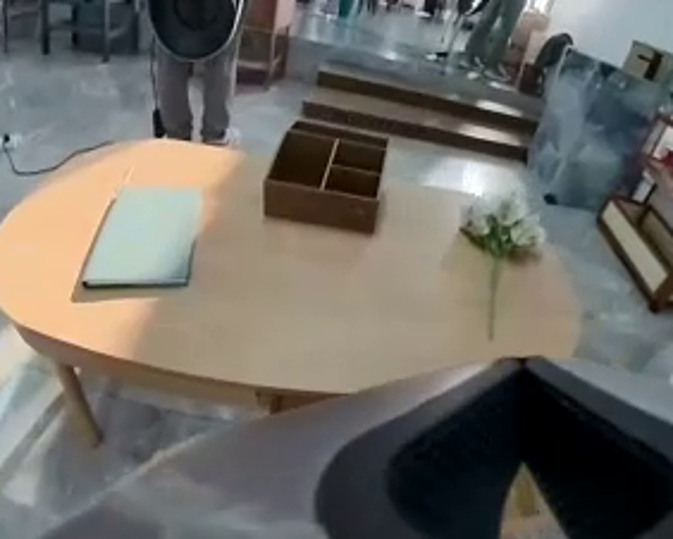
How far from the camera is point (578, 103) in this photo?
1.293 metres

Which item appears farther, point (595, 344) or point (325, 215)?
point (595, 344)

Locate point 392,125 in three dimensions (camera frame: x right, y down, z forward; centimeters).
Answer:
(27.4, -80.3, 194.6)

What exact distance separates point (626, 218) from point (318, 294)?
1.493m

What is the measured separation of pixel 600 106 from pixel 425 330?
4.817 ft

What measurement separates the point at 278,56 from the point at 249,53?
185 millimetres

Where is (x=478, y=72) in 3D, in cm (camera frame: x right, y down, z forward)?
(103.2, -157.4, 245.2)

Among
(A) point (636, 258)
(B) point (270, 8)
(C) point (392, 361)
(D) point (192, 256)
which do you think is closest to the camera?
(C) point (392, 361)

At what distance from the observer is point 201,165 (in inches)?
29.21

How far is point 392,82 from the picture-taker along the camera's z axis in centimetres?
211.5

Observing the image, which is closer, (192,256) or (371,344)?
(371,344)

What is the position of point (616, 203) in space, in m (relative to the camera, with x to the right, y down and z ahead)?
(1.298, -0.264, 1.335)

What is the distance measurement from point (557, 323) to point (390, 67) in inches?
91.55

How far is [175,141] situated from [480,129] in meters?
1.791

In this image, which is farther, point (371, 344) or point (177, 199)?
point (177, 199)

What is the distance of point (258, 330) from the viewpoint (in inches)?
19.45

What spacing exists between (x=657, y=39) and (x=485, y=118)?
1.217 metres

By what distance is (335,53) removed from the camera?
2330mm

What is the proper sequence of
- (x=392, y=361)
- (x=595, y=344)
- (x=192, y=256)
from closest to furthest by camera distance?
(x=392, y=361) → (x=192, y=256) → (x=595, y=344)

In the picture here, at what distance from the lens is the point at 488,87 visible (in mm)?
2223

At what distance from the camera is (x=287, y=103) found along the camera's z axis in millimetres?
2068

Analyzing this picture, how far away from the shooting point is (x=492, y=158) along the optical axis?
6.284ft

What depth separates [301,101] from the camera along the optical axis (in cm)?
211.3
